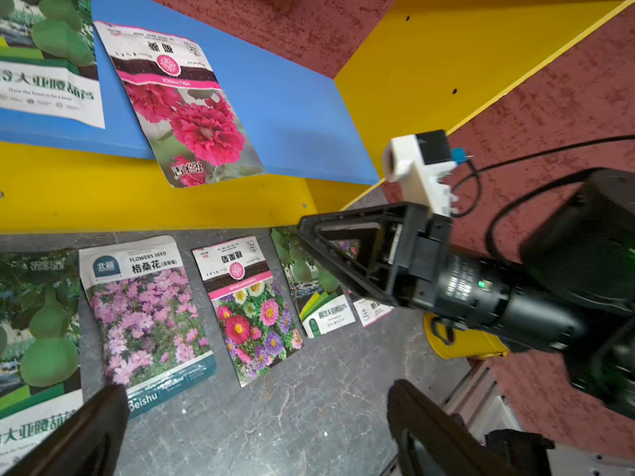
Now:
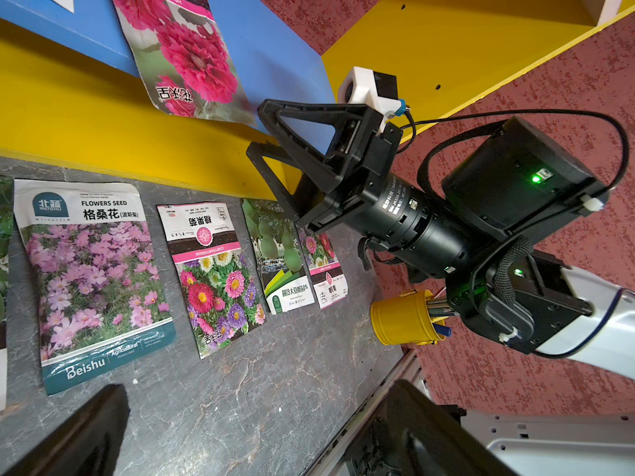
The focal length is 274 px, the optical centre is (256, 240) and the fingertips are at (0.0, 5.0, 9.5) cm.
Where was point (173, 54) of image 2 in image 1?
[184, 134]
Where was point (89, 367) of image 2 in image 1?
[145, 401]
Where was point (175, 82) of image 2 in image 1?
[188, 159]
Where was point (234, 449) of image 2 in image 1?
[281, 473]
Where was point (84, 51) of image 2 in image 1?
[114, 153]
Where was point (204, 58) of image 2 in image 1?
[212, 127]
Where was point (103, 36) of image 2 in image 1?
[126, 137]
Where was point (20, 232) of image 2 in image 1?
[85, 292]
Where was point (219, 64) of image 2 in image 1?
[226, 127]
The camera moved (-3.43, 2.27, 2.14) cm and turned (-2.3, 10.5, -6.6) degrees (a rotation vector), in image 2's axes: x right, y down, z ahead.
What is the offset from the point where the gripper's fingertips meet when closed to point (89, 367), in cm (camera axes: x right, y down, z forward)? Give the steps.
Match in image 1: (145, 401)
Lens distortion: small
With the camera's turn undone = (145, 401) rotated by (2.3, -10.5, 6.6) degrees = (65, 385)
Disparity in x = 65 - 89 = -24 px
Pixels from centre = 65 - 256 = -191 px
Depth = (focal length * move right - pixels from centre * move ahead) / disparity = (274 * (-3.43) - (-191) * 2.14) / (-24) = (-939.82 - (-408.74)) / (-24) = -531.08 / (-24) = 22.1 cm
Right of the camera ≈ -13.5 cm
Down from the camera ≈ 9.6 cm
Offset = (right, down, depth) - fingertips = (-13.5, 9.6, 22.1) - (0.0, 5.0, 9.5) = (-13.5, 4.6, 12.6) cm
Between the fingers? no
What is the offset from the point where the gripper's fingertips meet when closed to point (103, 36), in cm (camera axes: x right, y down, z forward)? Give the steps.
Match in image 1: (126, 137)
Lens distortion: small
With the camera's turn undone = (126, 137) rotated by (2.3, -10.5, 6.6) degrees = (71, 93)
Disparity in y = 93 - 36 = 57 px
Pixels from centre = 93 - 240 = -147 px
Depth = (focal length * move down - pixels from centre * move ahead) / disparity = (274 * 2.27 - (-147) * 2.14) / 57 = (621.98 - (-314.58)) / 57 = 936.56 / 57 = 16.4 cm
Right of the camera ≈ -9.2 cm
Down from the camera ≈ -11.5 cm
Offset = (right, down, depth) - fingertips = (-9.2, -11.5, 16.4) - (0.0, 5.0, 9.5) = (-9.2, -16.5, 6.9) cm
Between the fingers? no
